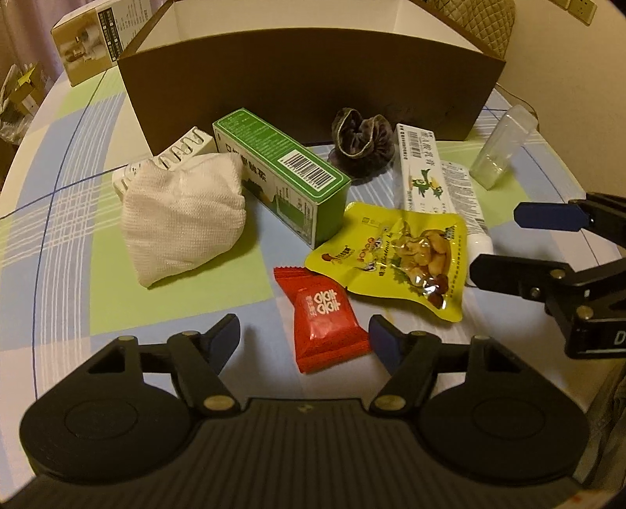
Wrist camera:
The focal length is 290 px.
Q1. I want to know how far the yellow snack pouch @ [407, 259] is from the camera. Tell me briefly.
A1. Close to 7.3 in.

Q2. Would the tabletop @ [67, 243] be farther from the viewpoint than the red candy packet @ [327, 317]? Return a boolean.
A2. True

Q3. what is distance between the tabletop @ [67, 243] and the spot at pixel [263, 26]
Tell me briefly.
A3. My estimate is 15.1 in.

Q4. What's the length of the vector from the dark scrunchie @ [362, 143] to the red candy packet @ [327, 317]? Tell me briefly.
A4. Roughly 5.5 in.

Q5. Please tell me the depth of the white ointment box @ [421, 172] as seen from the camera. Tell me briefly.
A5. About 8.9 in from the camera.

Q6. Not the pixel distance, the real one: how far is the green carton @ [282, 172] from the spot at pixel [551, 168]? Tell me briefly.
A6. Roughly 15.1 in.

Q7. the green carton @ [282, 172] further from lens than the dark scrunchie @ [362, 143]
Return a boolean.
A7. False

